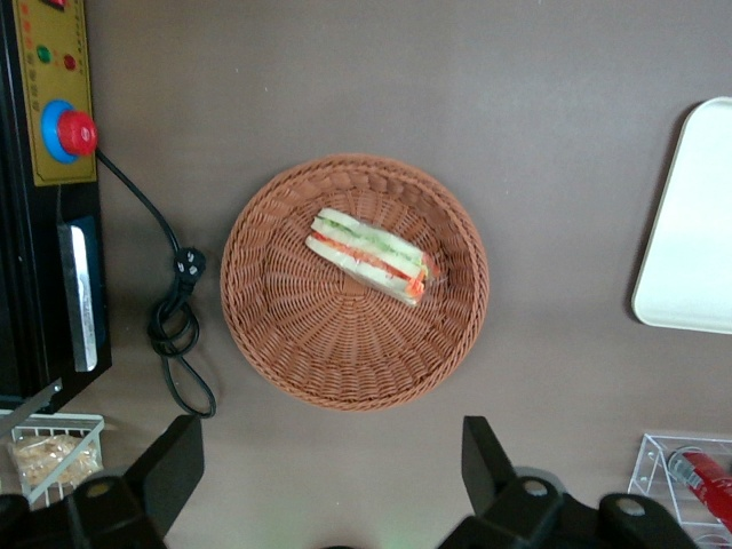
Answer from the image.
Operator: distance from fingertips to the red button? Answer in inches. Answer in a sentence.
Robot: The gap from the gripper tips to the red button is around 16.3 in.
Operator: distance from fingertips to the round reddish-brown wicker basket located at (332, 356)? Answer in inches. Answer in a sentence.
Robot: The gap from the gripper tips to the round reddish-brown wicker basket is around 15.4 in.
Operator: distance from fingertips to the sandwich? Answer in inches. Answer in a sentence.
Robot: The gap from the gripper tips to the sandwich is around 11.0 in.
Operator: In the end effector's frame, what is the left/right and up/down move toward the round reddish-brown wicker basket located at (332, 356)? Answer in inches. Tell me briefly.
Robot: Move the gripper 1.2 in left and 4.1 in down.
